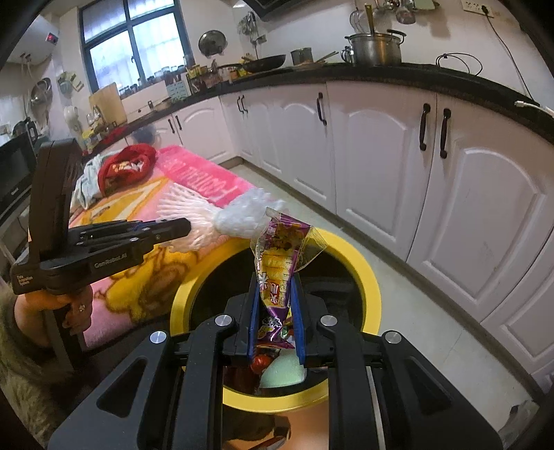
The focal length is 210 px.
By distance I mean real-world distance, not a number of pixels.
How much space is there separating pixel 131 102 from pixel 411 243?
245.0 centimetres

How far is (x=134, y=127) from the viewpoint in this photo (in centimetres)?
123.2

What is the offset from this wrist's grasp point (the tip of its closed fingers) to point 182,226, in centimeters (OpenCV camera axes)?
(-8.9, -3.7, 6.0)

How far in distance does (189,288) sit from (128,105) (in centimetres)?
221.3

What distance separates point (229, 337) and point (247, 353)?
11 mm

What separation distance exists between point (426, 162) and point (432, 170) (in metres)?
0.029

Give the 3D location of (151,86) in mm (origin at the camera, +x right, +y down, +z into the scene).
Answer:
(-1233, -1409, 1507)

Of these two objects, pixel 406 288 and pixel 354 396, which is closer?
pixel 354 396

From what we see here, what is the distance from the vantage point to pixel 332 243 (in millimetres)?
294

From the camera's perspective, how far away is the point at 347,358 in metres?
0.055

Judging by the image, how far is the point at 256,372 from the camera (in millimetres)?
370

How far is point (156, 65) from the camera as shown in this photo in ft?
4.774

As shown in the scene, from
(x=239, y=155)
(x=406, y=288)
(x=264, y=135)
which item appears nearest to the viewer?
(x=406, y=288)

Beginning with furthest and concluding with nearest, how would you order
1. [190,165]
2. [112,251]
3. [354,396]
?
[190,165]
[112,251]
[354,396]

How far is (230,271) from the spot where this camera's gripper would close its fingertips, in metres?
0.235

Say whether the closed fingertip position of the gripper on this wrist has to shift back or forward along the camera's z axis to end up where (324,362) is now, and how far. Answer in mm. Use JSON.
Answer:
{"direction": "back", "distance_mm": 66}

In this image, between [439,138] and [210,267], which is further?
[439,138]

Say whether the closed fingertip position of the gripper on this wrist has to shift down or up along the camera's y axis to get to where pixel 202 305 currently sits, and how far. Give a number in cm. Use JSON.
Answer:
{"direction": "down", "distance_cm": 8.4}

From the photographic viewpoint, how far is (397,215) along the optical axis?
0.623 m

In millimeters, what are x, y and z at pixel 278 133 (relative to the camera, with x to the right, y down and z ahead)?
(16, -492, 1041)

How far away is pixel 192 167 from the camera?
1.702 feet

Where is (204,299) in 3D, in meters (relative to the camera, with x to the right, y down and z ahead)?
(-0.111, 0.114, 0.308)

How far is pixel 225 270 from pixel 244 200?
18.6 cm

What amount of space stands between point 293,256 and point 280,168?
3.875 feet

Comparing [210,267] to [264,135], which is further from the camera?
[264,135]

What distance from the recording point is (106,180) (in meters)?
0.535

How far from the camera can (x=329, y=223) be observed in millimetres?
1047
